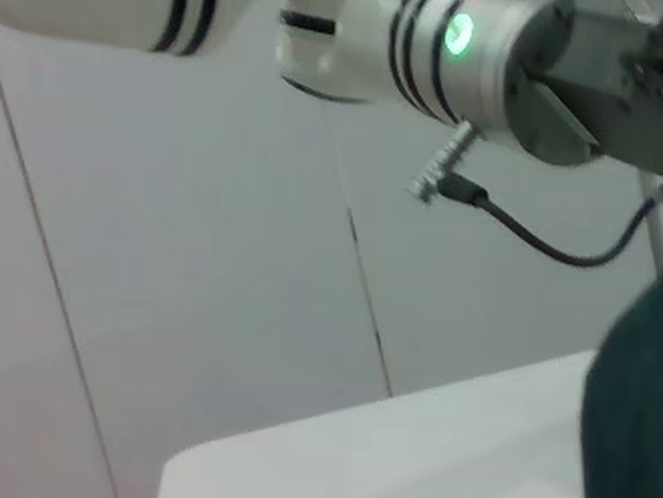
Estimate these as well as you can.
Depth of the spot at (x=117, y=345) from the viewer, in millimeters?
Depth: 1657mm.
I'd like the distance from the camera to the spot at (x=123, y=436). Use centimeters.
About 168.9cm.
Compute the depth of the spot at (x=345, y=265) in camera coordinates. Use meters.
Roughly 1.622m.
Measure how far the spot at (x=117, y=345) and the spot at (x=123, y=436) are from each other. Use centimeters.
About 12.8cm apart.
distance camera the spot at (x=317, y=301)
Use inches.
About 64.4in.
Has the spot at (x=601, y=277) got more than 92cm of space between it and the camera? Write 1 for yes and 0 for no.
1
